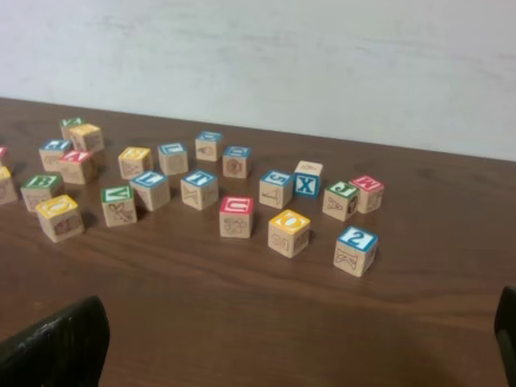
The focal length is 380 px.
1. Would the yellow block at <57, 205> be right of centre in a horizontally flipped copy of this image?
yes
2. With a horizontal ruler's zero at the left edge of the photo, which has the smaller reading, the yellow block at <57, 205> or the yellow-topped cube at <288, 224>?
the yellow block
